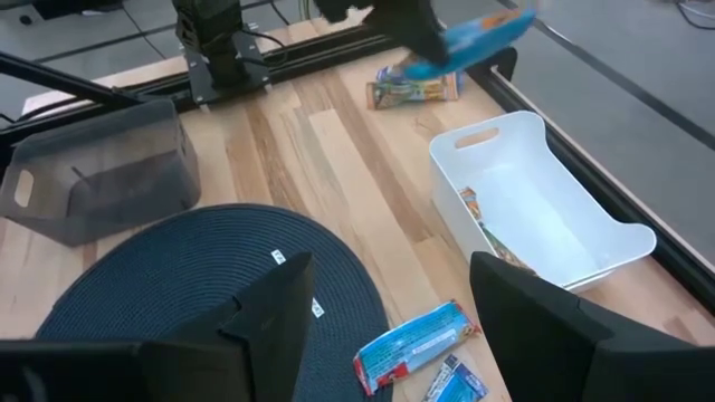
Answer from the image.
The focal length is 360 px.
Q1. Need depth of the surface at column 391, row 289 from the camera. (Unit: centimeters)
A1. 38.5 cm or so.

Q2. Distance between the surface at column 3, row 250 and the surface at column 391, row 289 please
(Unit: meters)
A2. The distance is about 0.492 m.

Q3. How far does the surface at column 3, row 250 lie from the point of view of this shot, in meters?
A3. Somewhere near 0.457 m.

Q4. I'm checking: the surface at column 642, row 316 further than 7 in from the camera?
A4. yes

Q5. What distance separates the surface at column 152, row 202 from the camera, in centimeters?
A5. It's about 44.0 cm away.

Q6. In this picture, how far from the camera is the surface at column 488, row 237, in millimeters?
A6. Looks like 395 mm.

